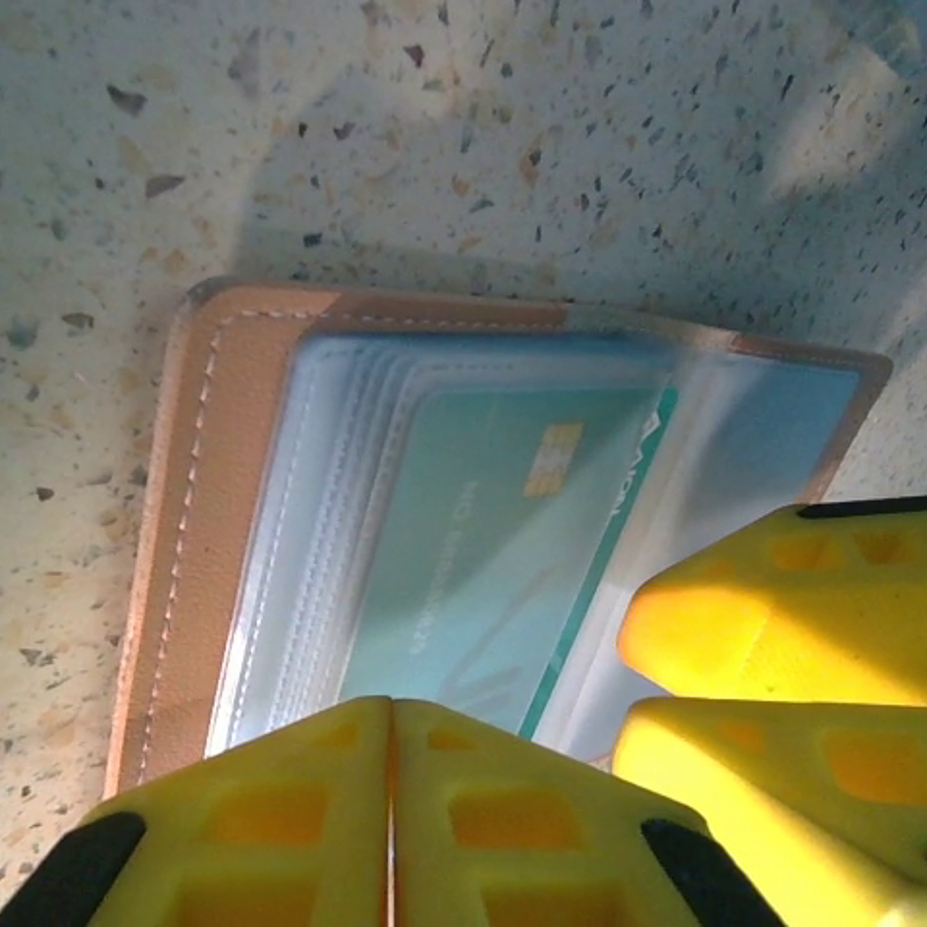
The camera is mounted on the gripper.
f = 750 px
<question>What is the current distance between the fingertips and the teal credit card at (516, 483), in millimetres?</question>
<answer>37 mm</answer>
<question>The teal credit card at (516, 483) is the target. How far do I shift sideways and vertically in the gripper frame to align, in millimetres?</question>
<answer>right 17 mm and up 23 mm</answer>
